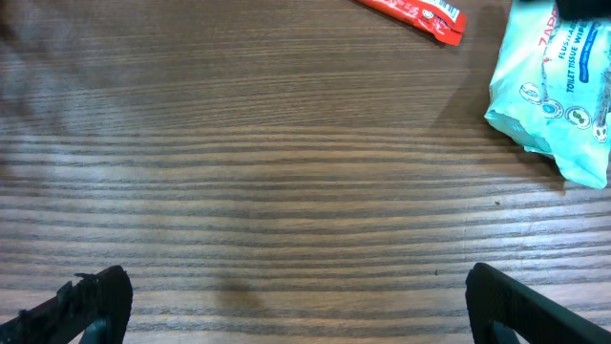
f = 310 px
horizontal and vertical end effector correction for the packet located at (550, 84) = right 5.6in / up 1.6in
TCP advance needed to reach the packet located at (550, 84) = 4.4in
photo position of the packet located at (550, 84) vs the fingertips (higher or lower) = higher
